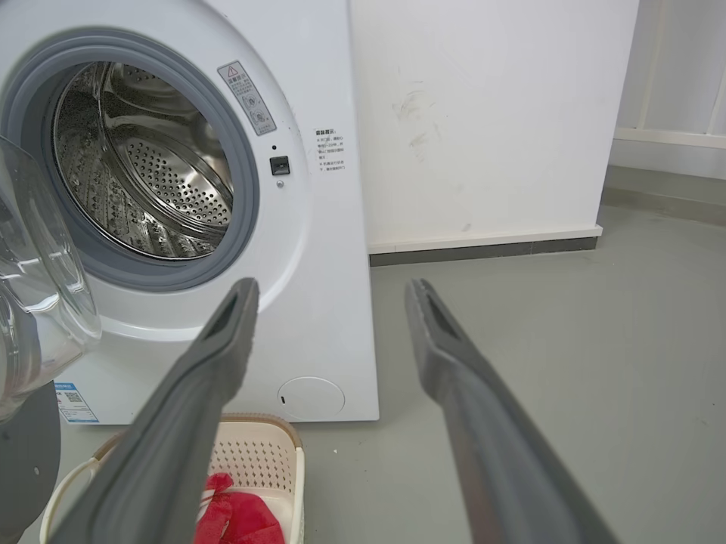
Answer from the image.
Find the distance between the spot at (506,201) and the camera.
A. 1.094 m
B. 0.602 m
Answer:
A
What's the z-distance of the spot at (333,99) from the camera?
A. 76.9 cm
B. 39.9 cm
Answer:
B
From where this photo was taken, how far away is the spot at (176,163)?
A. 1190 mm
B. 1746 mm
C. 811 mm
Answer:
C
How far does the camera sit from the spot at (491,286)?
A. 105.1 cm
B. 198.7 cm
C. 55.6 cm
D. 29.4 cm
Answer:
A
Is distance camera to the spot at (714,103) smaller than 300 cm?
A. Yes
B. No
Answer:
A
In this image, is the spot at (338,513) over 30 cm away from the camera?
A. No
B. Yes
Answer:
B
